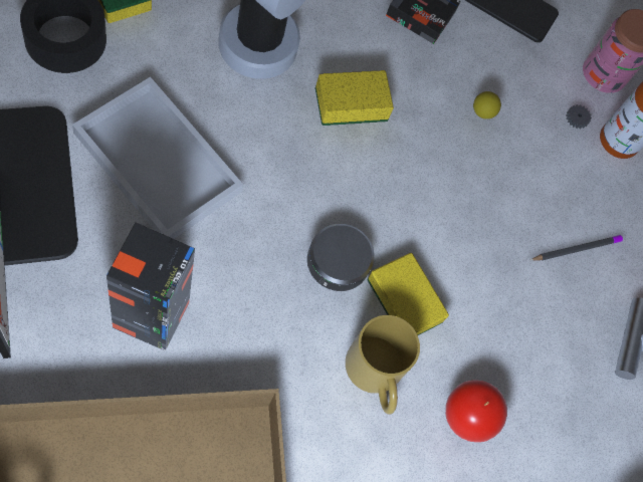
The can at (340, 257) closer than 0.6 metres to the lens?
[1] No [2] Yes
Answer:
1
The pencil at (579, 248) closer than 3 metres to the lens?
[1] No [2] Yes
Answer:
2
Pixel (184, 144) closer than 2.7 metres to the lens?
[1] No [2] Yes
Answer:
2
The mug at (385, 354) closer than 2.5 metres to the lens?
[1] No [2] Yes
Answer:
2
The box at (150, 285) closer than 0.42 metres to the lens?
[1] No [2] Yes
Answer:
1
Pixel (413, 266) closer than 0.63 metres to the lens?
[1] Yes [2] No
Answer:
2
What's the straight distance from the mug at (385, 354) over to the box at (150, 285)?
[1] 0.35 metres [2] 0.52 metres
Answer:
1
